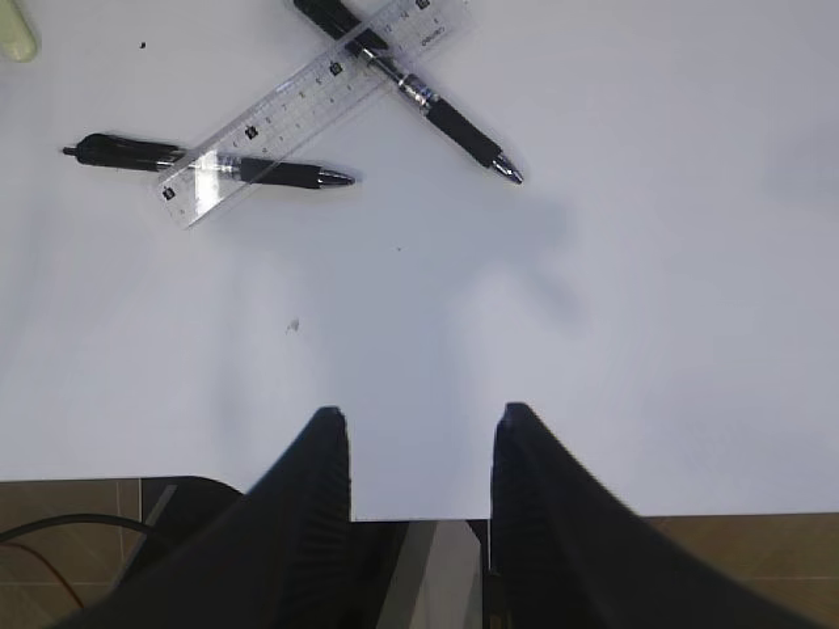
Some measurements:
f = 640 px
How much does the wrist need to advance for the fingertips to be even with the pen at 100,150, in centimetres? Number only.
22.1
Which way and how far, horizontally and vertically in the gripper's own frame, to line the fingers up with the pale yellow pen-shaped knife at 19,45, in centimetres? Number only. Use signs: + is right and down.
-19.5, -5.1
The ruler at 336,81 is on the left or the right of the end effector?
left
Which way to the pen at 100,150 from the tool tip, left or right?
left
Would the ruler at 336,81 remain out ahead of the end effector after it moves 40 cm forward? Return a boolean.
False
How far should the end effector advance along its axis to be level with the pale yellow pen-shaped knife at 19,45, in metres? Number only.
0.253
